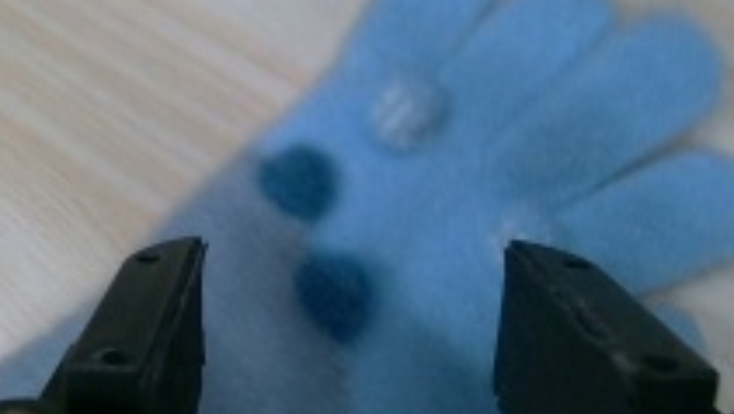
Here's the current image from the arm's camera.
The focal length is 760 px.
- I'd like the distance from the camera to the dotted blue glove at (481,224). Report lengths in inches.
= 5.2
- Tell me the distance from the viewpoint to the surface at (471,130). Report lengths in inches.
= 5.3
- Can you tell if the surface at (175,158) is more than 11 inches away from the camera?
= No.
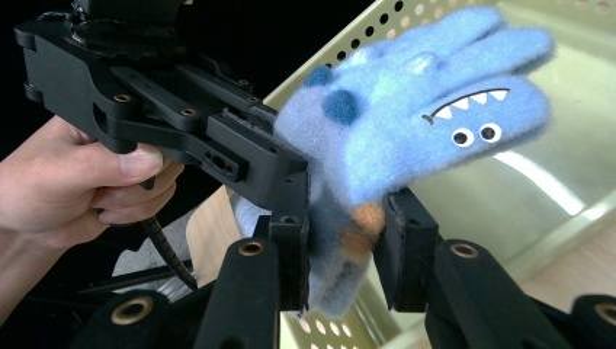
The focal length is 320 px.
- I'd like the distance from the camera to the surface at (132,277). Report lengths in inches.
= 45.3
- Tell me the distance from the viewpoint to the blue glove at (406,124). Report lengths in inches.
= 4.0
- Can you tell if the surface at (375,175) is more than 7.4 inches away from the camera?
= No.
